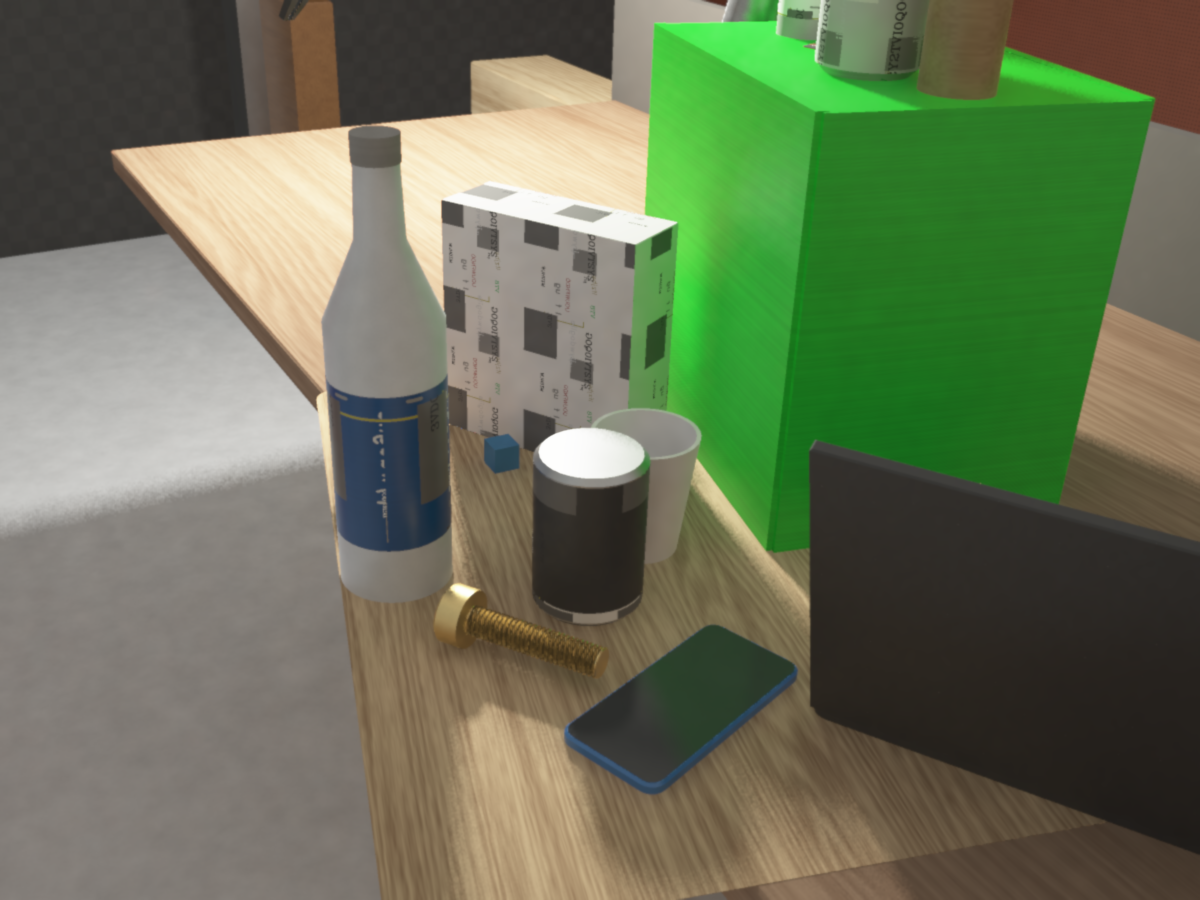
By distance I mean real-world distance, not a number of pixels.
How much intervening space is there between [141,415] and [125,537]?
0.524 m

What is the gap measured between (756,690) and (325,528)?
1790mm

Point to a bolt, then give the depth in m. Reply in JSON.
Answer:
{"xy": [477, 622], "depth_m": 0.772}

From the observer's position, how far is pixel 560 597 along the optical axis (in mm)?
803

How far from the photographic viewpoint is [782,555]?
895 millimetres

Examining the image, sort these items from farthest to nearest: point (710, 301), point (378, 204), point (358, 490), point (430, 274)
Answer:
point (430, 274)
point (710, 301)
point (358, 490)
point (378, 204)

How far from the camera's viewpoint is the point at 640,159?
5.960 feet

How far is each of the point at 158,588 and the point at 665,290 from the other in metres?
1.574

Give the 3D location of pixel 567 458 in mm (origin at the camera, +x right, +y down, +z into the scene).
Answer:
(-20, 5, 782)

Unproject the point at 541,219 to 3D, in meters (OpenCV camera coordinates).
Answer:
(-0.043, -0.171, 0.932)

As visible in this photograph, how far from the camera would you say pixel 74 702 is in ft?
6.414

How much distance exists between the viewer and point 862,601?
64.9cm

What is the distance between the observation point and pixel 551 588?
80.4cm

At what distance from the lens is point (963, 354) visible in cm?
86.3

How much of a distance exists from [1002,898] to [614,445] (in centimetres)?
34.3

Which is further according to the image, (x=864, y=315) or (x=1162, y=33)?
(x=1162, y=33)

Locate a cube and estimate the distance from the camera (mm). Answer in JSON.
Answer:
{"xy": [501, 453], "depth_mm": 980}

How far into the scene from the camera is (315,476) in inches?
102.47
